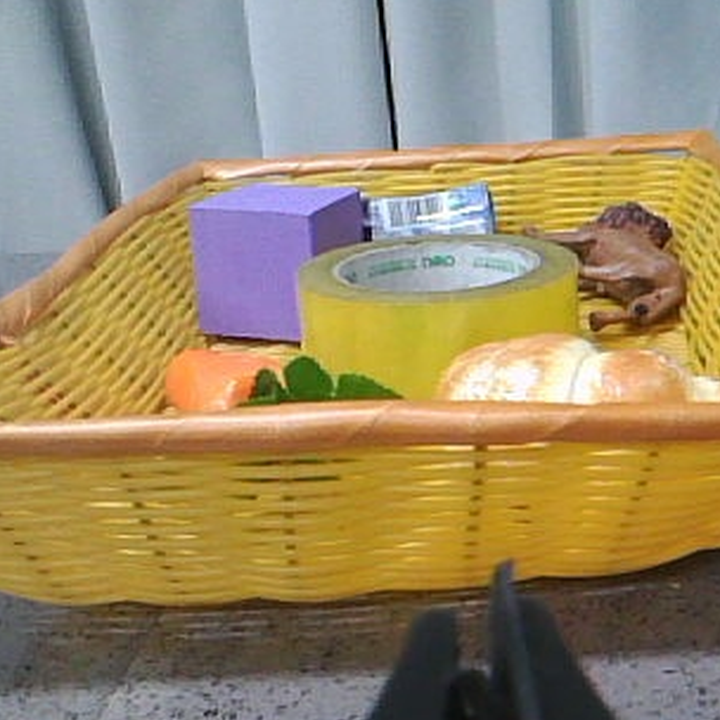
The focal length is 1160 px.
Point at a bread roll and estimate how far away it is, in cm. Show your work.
Location: (564, 373)
Opposite edges: (448, 369), (685, 369)
Apparent size = 685 - 448 = 237 px
Actual size ≈ 7.1 cm
Depth = focal length * actual size / apparent size = 1160 * 7.1 / 237 = 34.8 cm
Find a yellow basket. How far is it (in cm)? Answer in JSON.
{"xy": [425, 491], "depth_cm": 27.9}
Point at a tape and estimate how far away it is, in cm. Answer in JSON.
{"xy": [434, 306], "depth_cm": 40.6}
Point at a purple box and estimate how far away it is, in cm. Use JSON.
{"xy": [273, 254], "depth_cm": 51.3}
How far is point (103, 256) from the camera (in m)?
0.511
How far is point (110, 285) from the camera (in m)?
0.501
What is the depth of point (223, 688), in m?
0.302
